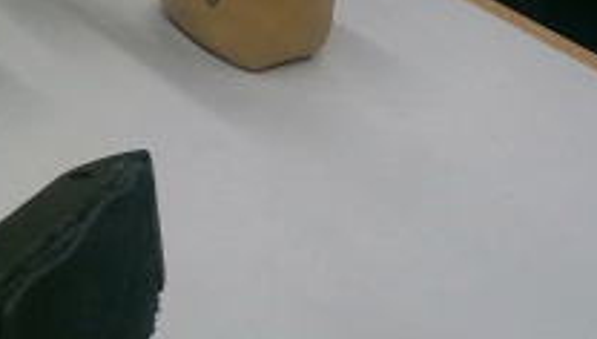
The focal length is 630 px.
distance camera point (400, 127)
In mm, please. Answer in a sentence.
Along the camera's viewing axis, point (400, 127) is 283 mm out.
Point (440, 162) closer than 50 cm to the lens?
yes
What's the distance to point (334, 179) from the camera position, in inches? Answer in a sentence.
Point (334, 179) has a depth from the camera of 9.5 in.
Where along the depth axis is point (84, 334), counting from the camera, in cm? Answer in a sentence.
Point (84, 334) sits 7.5 cm from the camera.
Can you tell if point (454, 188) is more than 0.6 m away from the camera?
no
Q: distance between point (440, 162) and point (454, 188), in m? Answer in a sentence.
The vector from point (440, 162) to point (454, 188) has a length of 0.017 m.
